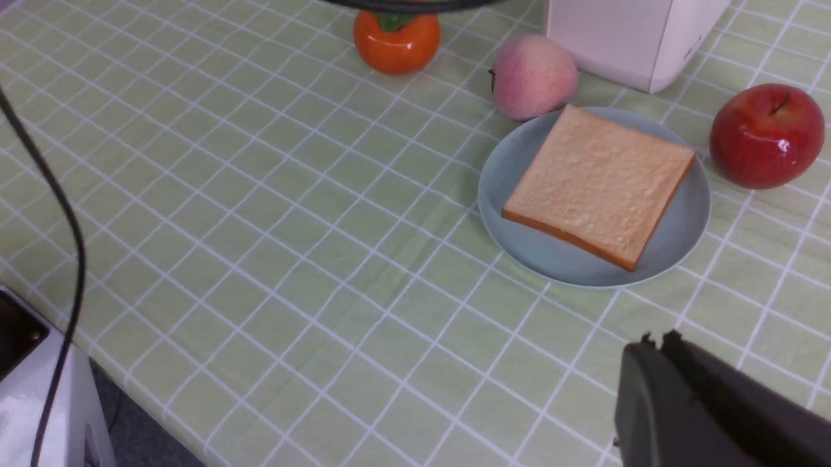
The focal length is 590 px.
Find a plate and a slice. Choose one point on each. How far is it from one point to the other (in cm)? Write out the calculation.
Plate: pixel (543, 253), depth: about 48.8 cm
Slice: pixel (593, 195), depth: about 47.1 cm
Offset in the image plane: about 5.9 cm
Depth offset = 48.8 - 47.1 = 1.7 cm
Distance = sqrt(offset in the image plane^2 + depth offset^2) = sqrt(5.9^2 + 1.7^2) = 6.1 cm
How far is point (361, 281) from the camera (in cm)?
50.2
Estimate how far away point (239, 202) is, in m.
0.571
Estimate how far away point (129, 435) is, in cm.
132.5
